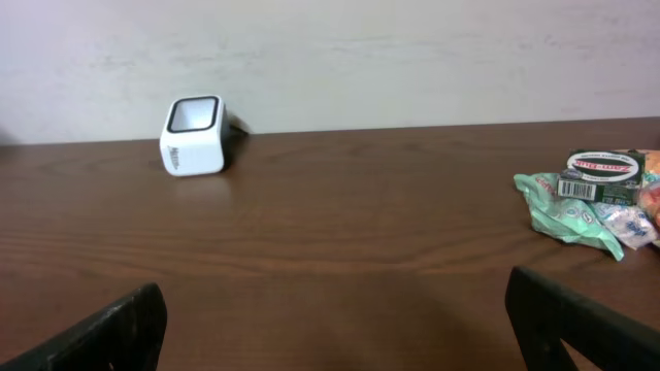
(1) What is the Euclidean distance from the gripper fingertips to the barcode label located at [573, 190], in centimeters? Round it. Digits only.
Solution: 35
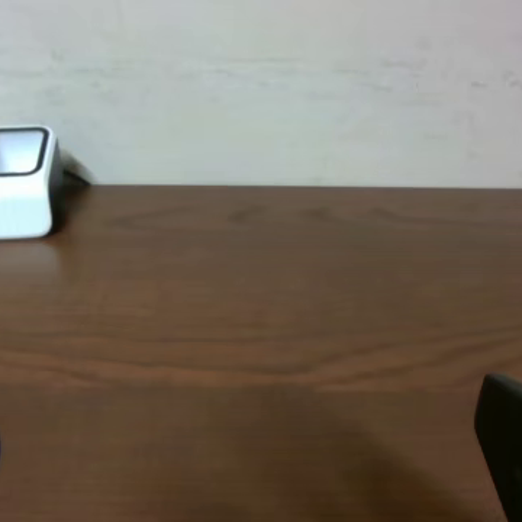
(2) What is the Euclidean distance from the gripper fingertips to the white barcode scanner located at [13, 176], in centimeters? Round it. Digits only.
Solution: 44
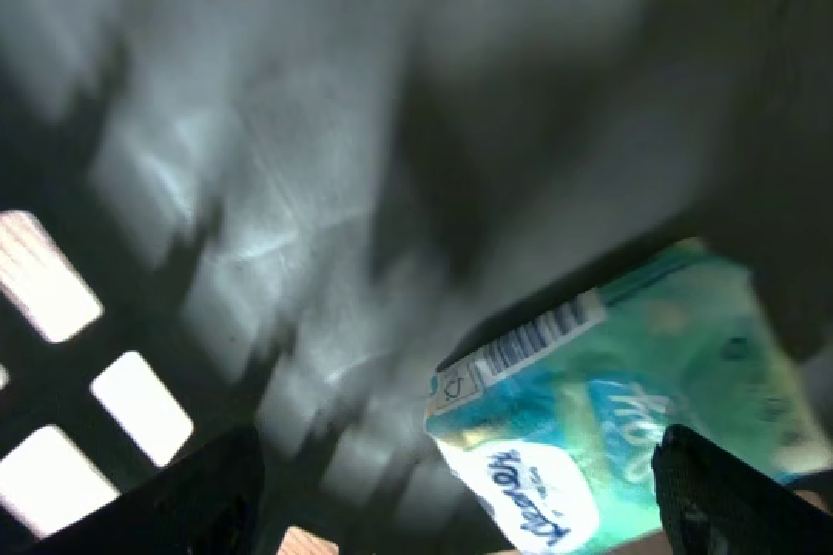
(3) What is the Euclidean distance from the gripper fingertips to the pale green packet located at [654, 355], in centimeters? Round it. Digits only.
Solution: 4
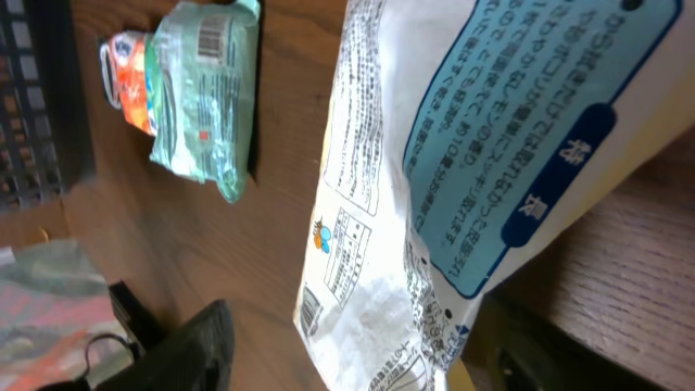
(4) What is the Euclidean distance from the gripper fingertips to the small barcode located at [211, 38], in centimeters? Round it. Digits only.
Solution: 17
